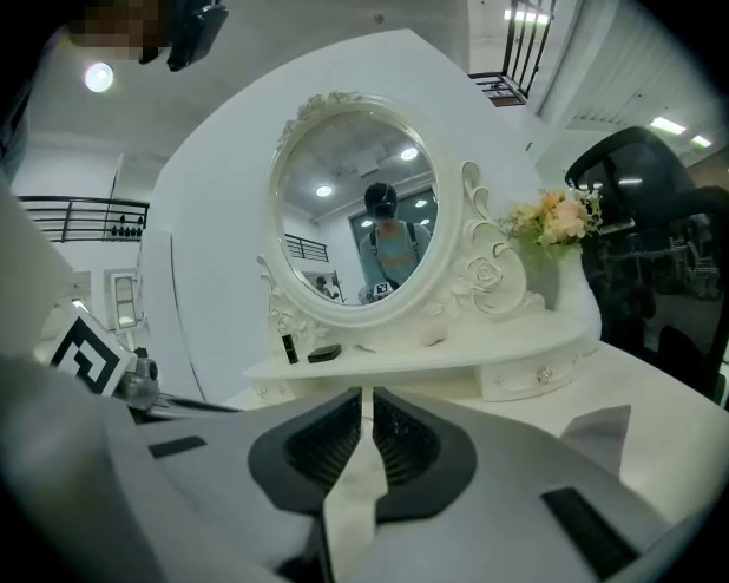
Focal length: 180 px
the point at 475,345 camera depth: 0.245 meters
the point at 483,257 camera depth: 0.289 meters
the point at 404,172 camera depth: 0.374 meters
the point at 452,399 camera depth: 0.255 meters
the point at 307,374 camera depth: 0.321 meters
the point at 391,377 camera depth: 0.359 meters
